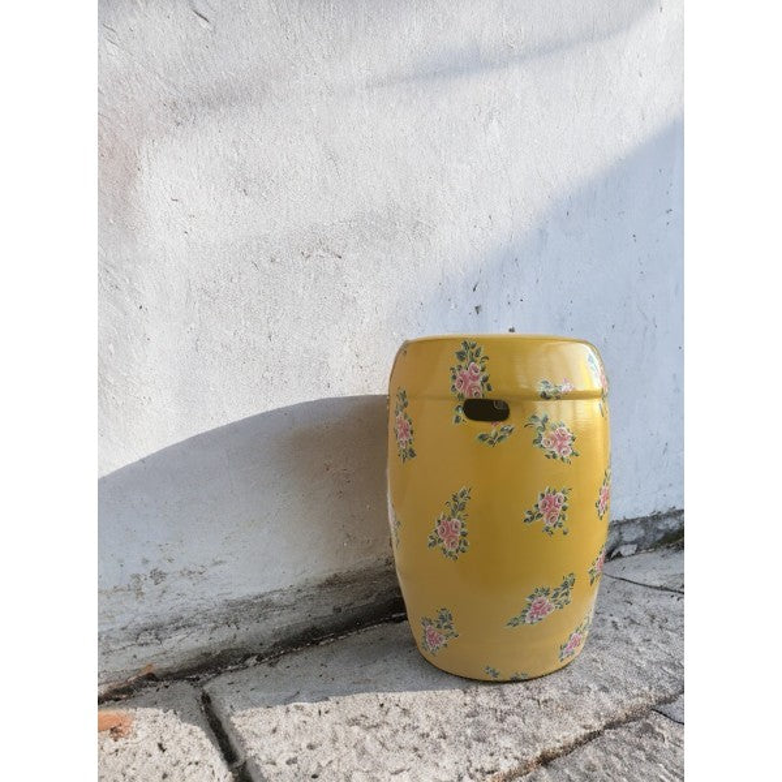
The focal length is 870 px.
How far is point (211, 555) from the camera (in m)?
1.229
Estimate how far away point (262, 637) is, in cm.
126.9
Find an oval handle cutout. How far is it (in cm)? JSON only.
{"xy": [486, 409], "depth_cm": 120.0}
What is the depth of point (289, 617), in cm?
129.4
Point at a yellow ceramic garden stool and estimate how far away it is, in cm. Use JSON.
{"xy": [498, 498], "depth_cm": 111.8}
